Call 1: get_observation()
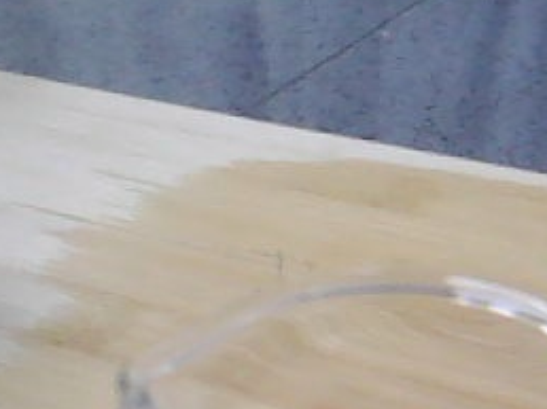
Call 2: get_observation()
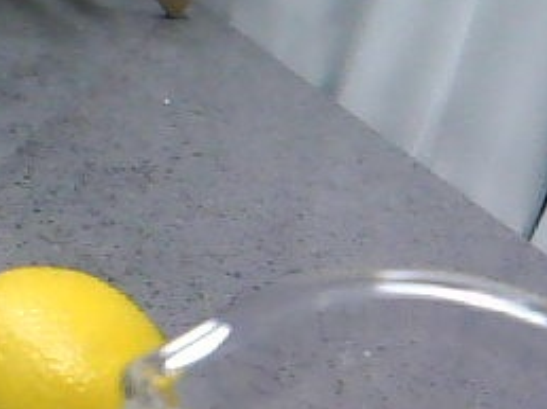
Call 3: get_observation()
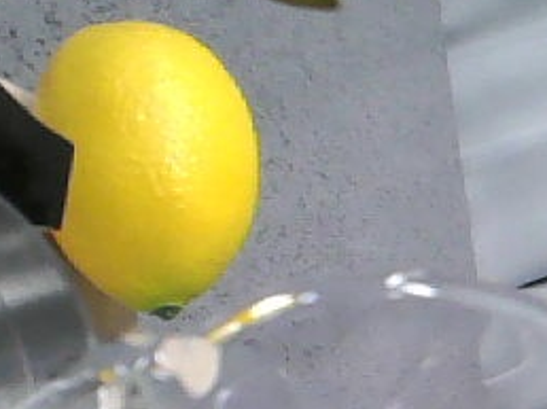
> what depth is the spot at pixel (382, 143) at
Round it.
60 centimeters from the camera.
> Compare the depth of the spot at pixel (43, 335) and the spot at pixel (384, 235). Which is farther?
The spot at pixel (384, 235), it's more distant.
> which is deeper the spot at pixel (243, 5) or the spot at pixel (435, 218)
Looks like the spot at pixel (435, 218).
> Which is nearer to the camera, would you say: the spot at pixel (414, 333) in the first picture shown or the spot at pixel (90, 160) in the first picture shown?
The spot at pixel (414, 333) in the first picture shown is in front.
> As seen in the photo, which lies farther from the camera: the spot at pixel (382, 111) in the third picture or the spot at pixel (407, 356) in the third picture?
The farther one is the spot at pixel (382, 111) in the third picture.
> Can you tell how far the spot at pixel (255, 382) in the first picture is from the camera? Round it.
Somewhere near 12 centimeters.
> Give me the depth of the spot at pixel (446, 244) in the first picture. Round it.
Roughly 24 centimeters from the viewpoint.
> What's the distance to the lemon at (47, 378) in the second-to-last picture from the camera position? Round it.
The camera is 30 centimeters from the lemon at (47, 378) in the second-to-last picture.
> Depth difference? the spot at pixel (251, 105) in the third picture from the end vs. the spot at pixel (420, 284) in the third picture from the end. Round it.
Just about 18 centimeters.
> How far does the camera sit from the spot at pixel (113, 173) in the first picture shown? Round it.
Roughly 28 centimeters from the viewpoint.
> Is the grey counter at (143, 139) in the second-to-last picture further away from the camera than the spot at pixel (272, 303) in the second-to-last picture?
Yes.
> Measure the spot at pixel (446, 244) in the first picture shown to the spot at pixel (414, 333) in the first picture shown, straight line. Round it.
About 6 centimeters.
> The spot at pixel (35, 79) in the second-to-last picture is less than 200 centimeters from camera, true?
Yes.
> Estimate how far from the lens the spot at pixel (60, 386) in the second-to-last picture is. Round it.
The depth is 30 centimeters.
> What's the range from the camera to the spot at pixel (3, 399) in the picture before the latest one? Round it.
I'd say 30 centimeters.
